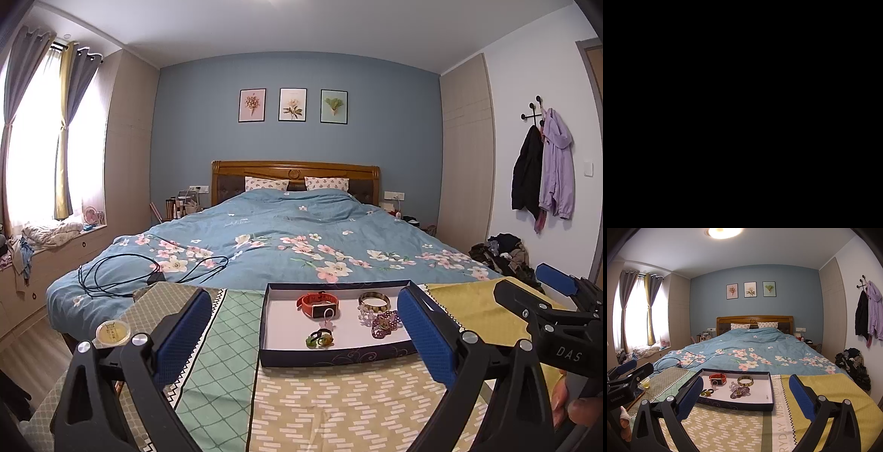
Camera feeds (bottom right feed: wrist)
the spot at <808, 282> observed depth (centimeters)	190
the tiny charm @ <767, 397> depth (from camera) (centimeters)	30
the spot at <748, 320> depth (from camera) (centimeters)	234
